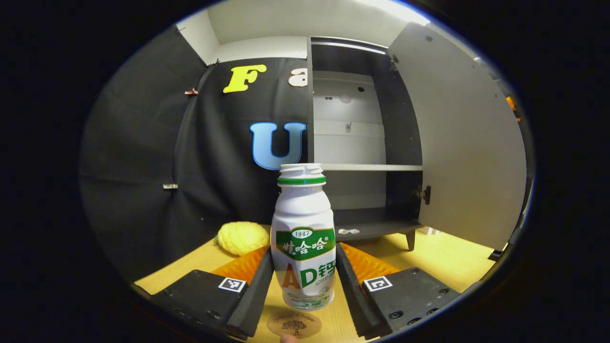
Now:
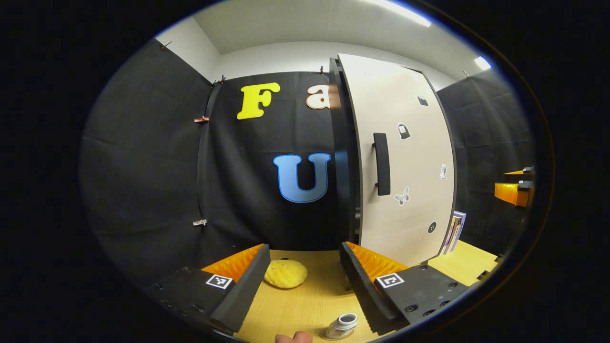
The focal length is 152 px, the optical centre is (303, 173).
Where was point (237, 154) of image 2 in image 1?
[217, 122]
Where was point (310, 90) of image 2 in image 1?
[293, 72]
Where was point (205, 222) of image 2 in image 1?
[175, 186]
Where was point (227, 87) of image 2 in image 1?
[219, 68]
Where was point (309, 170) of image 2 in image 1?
[284, 137]
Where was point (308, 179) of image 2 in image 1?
[282, 146]
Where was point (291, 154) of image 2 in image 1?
[268, 122]
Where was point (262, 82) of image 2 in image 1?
[251, 64]
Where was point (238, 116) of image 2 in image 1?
[224, 90]
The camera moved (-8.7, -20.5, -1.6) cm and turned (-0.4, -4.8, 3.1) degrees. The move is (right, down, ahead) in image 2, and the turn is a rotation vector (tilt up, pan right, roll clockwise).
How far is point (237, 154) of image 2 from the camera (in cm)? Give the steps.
In image 1: (217, 122)
Lens distortion: too large to triangulate
Depth ≈ 83.4 cm
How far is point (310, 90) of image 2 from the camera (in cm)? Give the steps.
In image 1: (293, 72)
Lens distortion: too large to triangulate
Depth ≈ 88.1 cm
